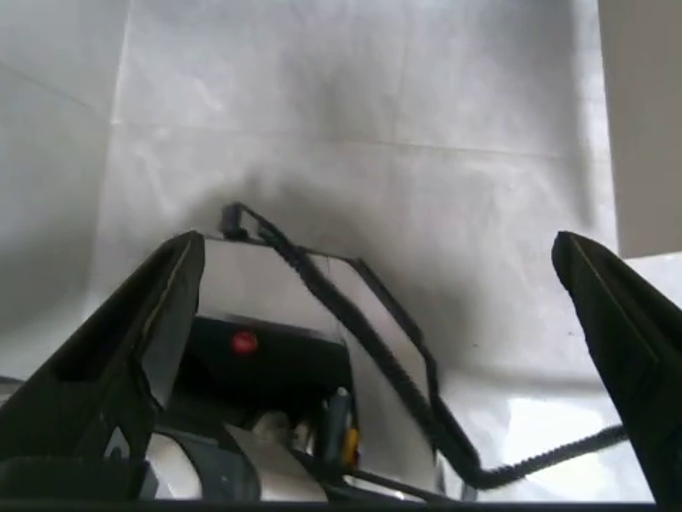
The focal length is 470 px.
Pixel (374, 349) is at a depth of 54 cm.
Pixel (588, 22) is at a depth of 73 cm.
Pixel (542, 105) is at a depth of 75 cm.
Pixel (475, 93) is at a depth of 78 cm.
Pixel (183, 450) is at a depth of 37 cm.
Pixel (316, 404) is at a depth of 56 cm.
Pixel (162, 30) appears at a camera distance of 92 cm.
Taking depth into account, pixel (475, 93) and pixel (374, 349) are 48 cm apart.
